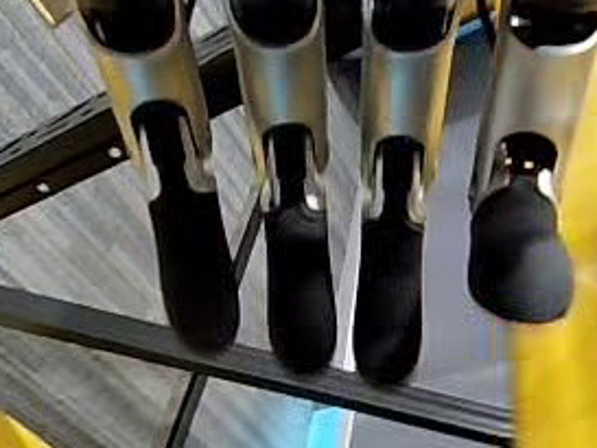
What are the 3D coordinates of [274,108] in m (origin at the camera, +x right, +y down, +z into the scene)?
(-0.004, -0.022, 0.134)

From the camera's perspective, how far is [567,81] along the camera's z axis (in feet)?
0.308

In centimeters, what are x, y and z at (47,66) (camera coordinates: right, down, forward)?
(-34.5, -21.2, 102.4)

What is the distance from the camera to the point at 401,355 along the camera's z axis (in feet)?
0.445

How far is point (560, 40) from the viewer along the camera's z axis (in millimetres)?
91

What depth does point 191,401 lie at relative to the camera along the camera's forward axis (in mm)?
944

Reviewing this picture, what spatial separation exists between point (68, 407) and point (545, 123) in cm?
81.8

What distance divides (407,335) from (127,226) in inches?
36.89

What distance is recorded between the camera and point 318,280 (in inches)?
5.45

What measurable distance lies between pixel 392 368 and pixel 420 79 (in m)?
0.058

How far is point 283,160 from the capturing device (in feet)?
0.459

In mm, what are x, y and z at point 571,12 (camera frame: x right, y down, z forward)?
(36, -27, 88)

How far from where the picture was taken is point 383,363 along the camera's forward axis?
5.35 inches

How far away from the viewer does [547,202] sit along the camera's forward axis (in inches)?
3.69

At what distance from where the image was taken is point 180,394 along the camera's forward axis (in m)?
0.981

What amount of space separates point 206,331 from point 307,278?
0.023 m
